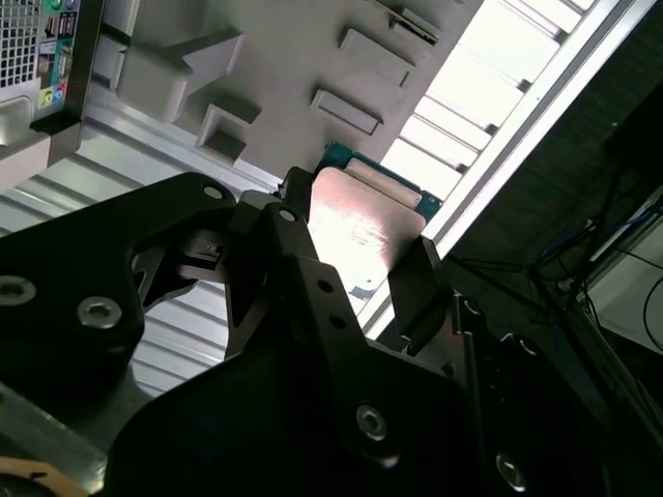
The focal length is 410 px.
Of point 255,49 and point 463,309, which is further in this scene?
point 255,49

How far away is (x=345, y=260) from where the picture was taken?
0.496 feet

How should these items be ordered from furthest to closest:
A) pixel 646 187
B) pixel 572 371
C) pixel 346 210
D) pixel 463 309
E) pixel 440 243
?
pixel 572 371 > pixel 646 187 > pixel 440 243 > pixel 346 210 > pixel 463 309

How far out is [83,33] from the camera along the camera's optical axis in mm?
299

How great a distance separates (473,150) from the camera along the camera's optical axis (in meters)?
0.350

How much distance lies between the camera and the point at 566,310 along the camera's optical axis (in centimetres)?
106.9

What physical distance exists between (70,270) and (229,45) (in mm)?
266

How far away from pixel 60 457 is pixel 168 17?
0.329 metres

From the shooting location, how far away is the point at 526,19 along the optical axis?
29.5 cm

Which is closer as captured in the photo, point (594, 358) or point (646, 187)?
point (594, 358)

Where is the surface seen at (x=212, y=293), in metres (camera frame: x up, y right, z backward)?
(-0.051, -0.127, -0.448)

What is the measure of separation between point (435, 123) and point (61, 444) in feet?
1.102

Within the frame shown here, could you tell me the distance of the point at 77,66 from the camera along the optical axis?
31.1 centimetres

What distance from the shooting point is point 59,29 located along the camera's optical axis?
11.10 inches

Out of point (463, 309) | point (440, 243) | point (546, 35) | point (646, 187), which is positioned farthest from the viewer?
point (646, 187)

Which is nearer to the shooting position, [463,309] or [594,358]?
[463,309]

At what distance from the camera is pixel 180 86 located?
195 mm

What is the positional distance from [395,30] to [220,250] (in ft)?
0.785

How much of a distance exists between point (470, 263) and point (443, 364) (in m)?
1.349

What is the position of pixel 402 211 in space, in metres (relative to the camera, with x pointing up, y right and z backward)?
(0.012, 0.025, -0.141)

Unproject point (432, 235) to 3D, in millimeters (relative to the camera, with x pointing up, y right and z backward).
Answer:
(10, 99, -396)

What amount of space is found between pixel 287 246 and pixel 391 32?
262mm

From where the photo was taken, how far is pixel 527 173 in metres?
1.210
